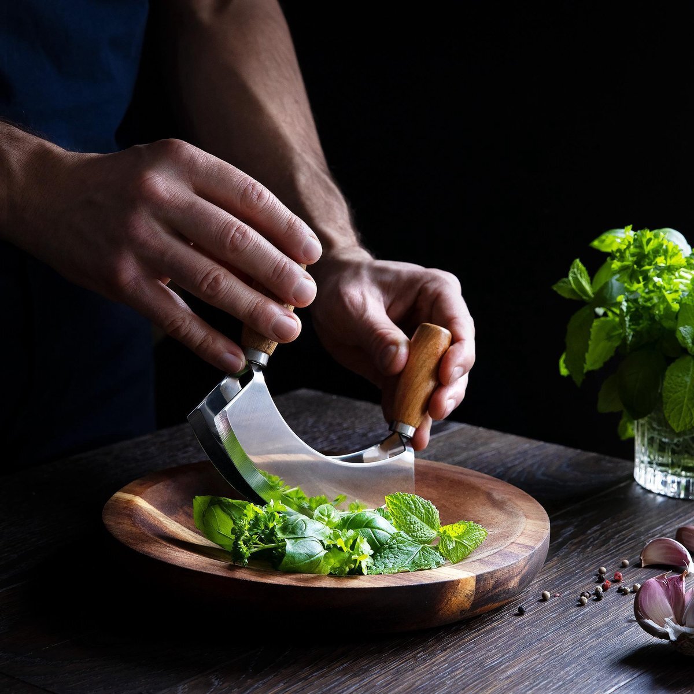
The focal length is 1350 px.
(1) Is the knife handle at pixel (419,377) nearer the camera than the pile of green herb at pixel (334,534), or is it the reverse?
Solution: pile of green herb
(2) At what distance from the camera does the double chopping blade at pixel (284,454) appear (centimetres)?
Solution: 80.4
(3) Which is farther out, point (37,485) or point (667,557)?
Solution: point (37,485)
